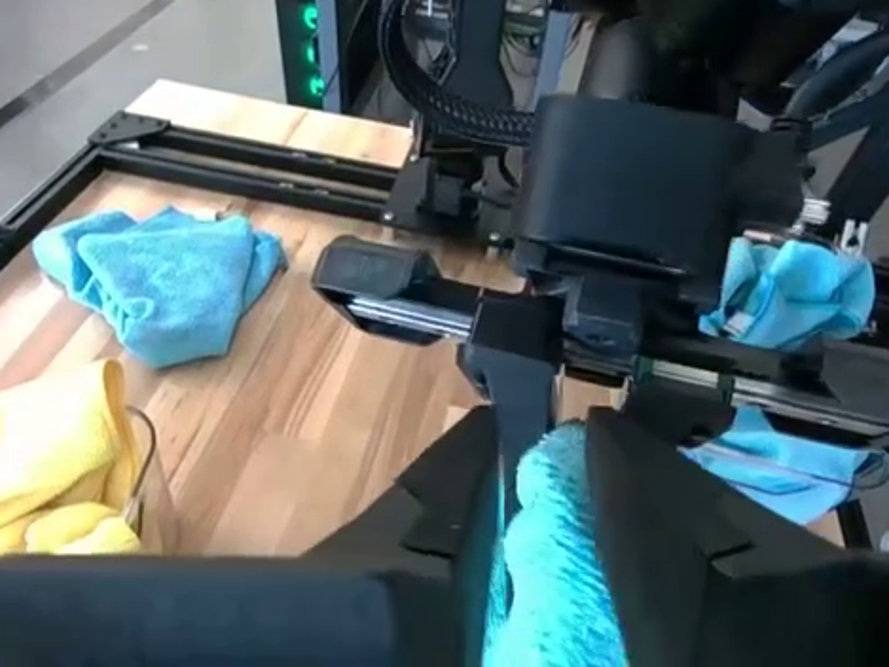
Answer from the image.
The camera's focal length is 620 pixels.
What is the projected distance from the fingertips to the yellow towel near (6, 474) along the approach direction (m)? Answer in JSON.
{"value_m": 0.16}

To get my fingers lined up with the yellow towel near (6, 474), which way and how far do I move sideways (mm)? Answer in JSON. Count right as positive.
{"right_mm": -248}

